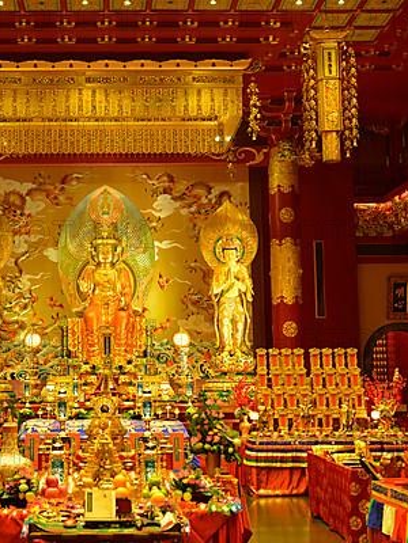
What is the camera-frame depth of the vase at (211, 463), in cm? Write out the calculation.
Edges: (212, 452), (212, 477)
True span parallel to the image plane ≈ 15.7 cm
Span in the image = 477 - 452 = 25 px
Focal length ≈ 830 px
Depth = focal length × true span / span in the image = 830 × 15.7 / 25 = 521.2 cm
